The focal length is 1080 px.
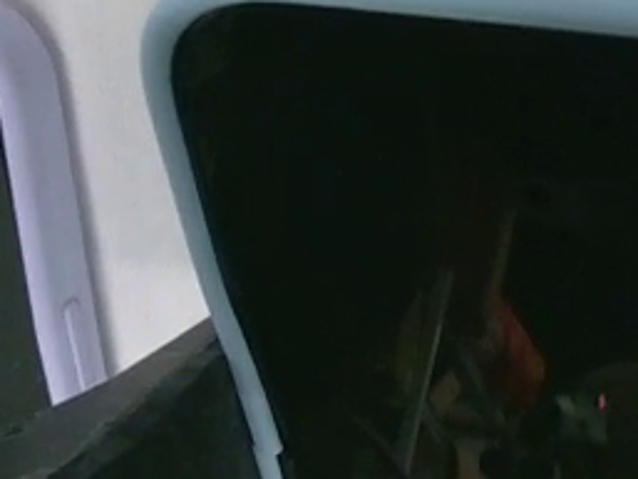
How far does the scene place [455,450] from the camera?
12.0 centimetres

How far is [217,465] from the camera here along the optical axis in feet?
0.40

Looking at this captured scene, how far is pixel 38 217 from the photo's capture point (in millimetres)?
174

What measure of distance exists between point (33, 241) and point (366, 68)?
0.319 feet

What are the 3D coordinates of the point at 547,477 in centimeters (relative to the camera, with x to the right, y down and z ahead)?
(2.6, 2.7, 11.8)

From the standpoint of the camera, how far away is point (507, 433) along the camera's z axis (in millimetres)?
116

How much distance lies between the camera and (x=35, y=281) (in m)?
0.18

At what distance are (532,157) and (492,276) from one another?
0.01 meters

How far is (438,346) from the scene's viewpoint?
110 mm

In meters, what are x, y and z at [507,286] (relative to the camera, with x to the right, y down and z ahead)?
(0.018, 0.005, 0.102)

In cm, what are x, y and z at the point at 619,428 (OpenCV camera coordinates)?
(3.1, 2.0, 11.0)

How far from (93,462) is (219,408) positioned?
2.8 cm

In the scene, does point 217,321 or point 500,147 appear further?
point 217,321

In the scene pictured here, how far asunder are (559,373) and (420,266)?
0.02m

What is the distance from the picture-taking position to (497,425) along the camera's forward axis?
0.380ft

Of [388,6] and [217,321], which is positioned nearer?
[388,6]

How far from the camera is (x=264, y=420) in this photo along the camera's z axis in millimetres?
126

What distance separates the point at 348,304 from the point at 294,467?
29 millimetres

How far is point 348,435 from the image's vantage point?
0.12 meters

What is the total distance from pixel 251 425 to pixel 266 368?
0.51 inches
